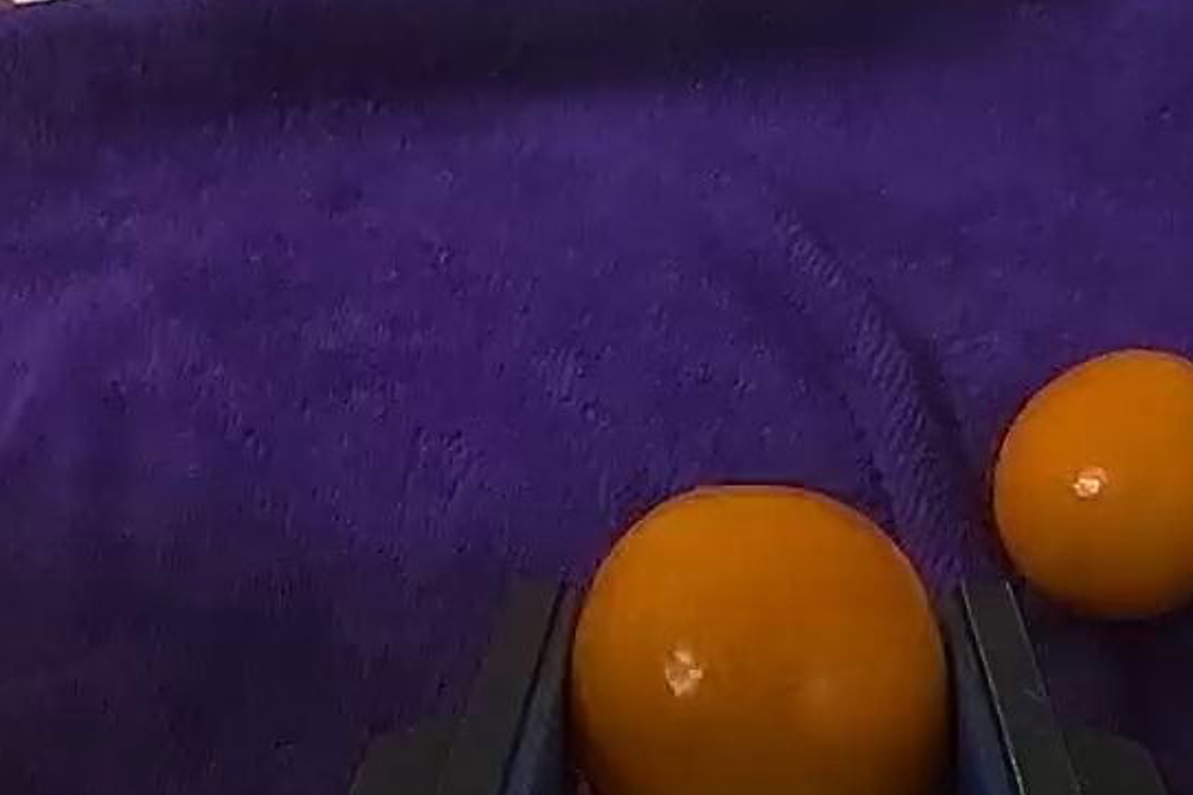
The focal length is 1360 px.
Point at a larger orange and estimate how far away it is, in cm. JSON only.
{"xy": [763, 719], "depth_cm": 9.8}
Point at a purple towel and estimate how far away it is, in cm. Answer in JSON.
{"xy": [179, 341], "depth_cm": 21.3}
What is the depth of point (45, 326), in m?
0.22
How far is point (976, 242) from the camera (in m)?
0.21
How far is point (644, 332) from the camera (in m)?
0.21
